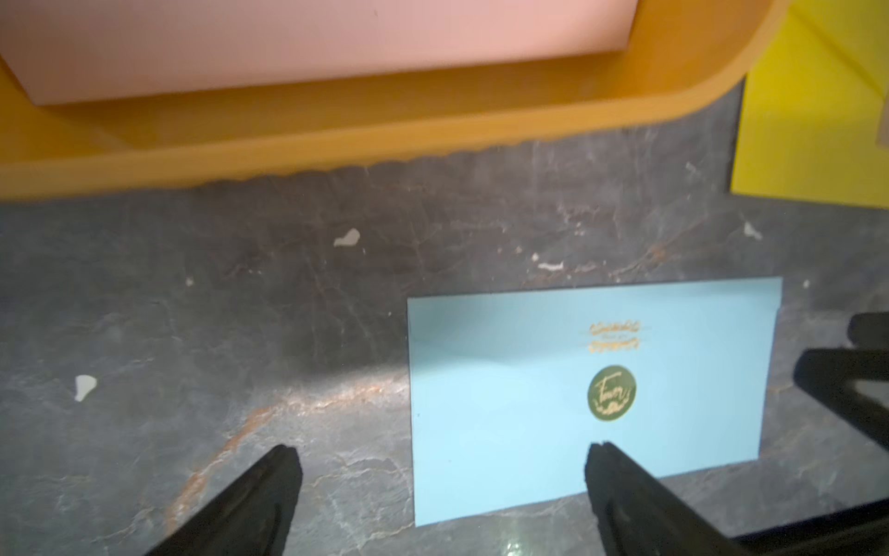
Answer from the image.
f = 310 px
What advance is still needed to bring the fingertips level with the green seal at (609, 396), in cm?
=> Approx. 6.4 centimetres.
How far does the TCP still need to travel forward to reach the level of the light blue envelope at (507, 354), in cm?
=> About 6.2 centimetres along the axis.
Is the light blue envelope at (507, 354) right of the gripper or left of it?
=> For the light blue envelope at (507, 354), it's right.
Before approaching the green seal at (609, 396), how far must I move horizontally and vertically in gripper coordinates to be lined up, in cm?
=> Move 9.3 centimetres to the right and 4.3 centimetres down.
